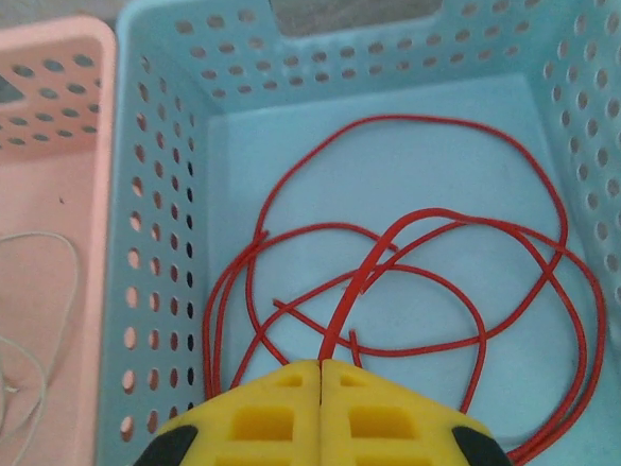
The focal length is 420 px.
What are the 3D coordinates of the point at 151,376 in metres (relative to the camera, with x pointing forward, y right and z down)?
(0.165, -0.062, 0.056)

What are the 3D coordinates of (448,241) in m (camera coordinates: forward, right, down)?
(0.211, 0.071, 0.004)

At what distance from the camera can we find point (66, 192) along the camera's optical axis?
249 millimetres

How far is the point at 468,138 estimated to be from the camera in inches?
8.88

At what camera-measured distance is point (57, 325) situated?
225mm

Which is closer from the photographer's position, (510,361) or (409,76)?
(510,361)

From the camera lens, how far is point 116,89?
0.541 ft

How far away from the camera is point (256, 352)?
0.21 m

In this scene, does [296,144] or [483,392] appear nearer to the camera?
[483,392]

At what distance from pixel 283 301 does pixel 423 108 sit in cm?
13.3

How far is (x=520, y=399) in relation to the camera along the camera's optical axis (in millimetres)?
187

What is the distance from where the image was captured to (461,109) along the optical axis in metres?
0.23

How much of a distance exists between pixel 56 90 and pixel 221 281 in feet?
0.41

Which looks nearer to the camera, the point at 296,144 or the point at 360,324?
the point at 360,324

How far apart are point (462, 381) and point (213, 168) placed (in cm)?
17.3

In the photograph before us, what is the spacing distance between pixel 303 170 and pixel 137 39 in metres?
0.10

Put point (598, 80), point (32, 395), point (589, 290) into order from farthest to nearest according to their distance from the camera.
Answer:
point (32, 395) > point (589, 290) > point (598, 80)

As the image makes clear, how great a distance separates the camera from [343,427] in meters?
0.06

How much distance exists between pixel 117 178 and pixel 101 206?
12 mm

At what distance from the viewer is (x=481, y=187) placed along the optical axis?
217 mm

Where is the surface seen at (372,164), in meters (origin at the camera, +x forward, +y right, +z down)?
(0.229, 0.034, -0.038)

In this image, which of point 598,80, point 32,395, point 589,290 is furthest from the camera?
point 32,395

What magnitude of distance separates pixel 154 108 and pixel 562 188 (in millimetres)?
204
